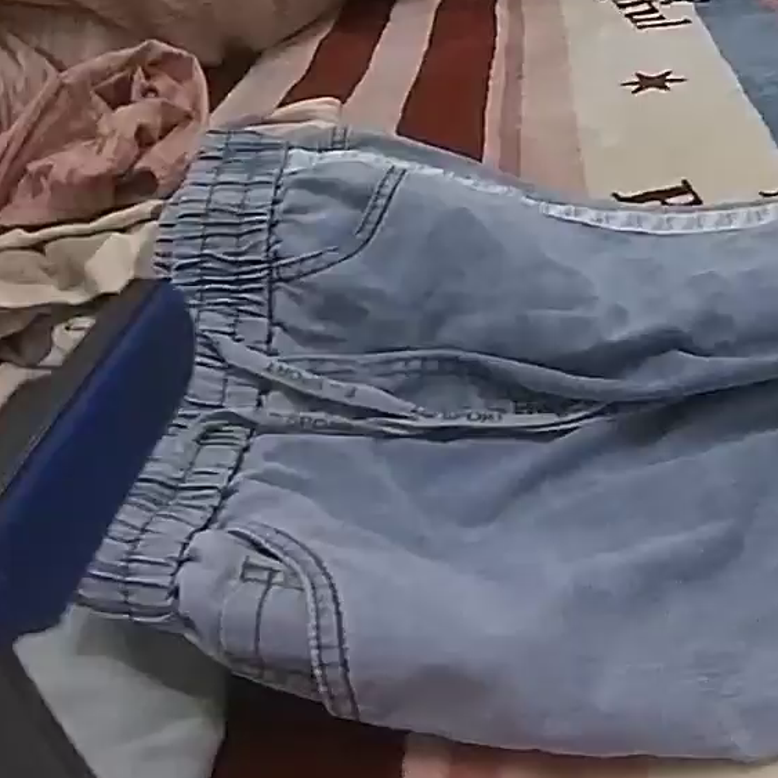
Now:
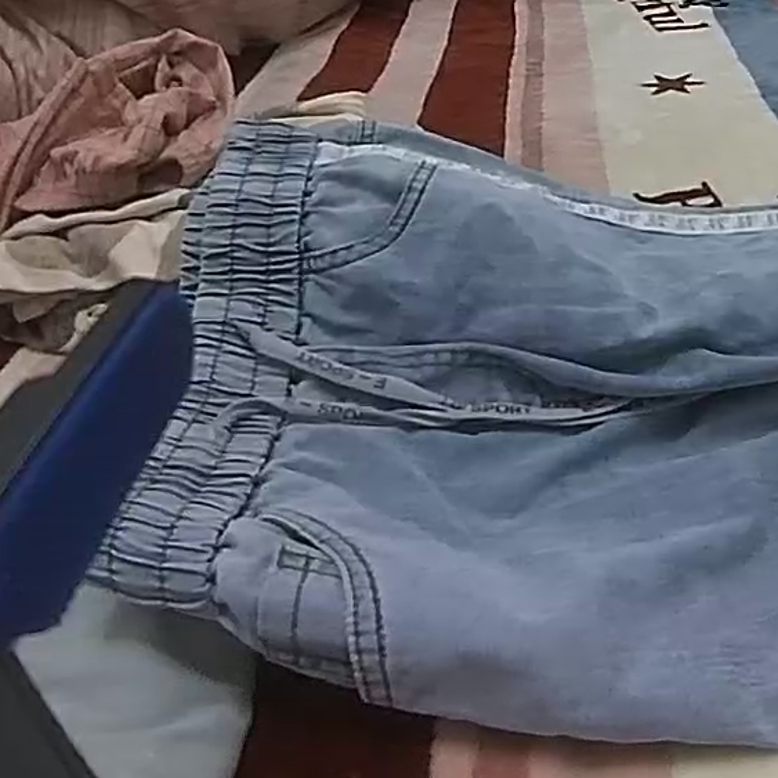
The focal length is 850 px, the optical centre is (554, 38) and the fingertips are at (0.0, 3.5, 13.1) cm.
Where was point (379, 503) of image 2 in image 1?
[349, 514]
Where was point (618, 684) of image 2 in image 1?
[588, 697]
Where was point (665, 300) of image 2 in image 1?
[638, 302]
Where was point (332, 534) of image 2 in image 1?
[296, 546]
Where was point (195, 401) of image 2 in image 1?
[166, 413]
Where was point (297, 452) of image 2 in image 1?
[267, 463]
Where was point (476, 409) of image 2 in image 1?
[447, 417]
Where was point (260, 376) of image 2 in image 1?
[230, 387]
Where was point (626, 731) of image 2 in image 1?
[598, 745]
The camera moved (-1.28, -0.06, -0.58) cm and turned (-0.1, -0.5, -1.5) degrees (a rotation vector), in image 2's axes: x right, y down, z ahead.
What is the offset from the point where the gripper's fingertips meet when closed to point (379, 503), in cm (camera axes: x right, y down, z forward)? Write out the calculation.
In image 1: (349, 514)
Lens distortion: too large to triangulate
Estimated depth ≈ 28.0 cm
Right of the camera ≈ -6.6 cm
Down from the camera ≈ 17.5 cm
From the fingertips = (right, down, depth) - fingertips = (-6.6, 17.5, 28.0) - (0.0, 3.5, 13.1) = (-6.6, 14.0, 14.9) cm
If I closed now, would that point be between the fingertips? no
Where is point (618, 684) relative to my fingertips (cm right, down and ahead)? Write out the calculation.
In image 1: (588, 697)
Lens distortion: too large to triangulate
Estimated depth ≈ 19.5 cm
Right of the camera ≈ 1.9 cm
Down from the camera ≈ 18.9 cm
From the fingertips = (right, down, depth) - fingertips = (1.9, 18.9, 19.5) - (0.0, 3.5, 13.1) = (1.9, 15.4, 6.4) cm
If I closed now, would that point be between the fingertips? no
